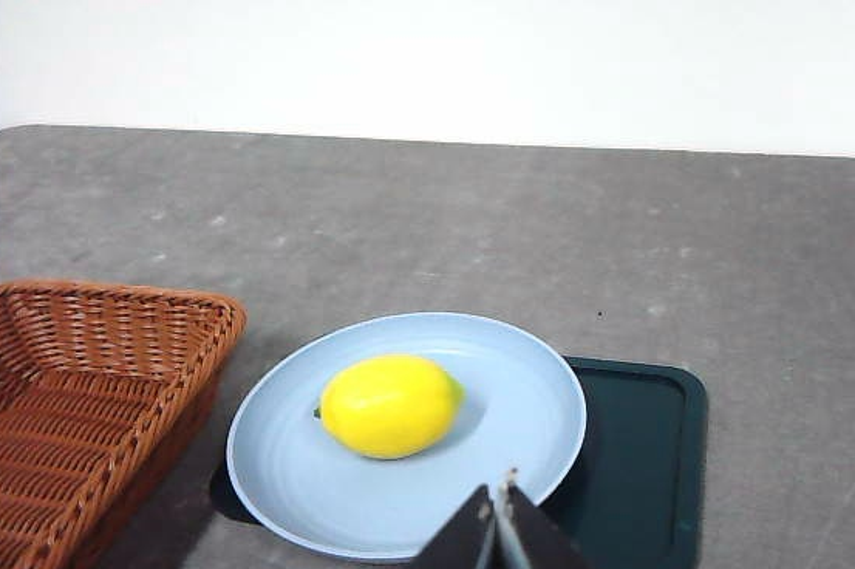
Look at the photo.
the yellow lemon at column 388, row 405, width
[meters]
0.065 m
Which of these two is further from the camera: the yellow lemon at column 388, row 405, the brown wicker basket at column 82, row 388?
the brown wicker basket
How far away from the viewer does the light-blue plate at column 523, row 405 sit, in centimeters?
41.9 cm
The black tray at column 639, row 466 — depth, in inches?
15.3 in
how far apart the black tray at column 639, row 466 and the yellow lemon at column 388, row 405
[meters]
0.143 m
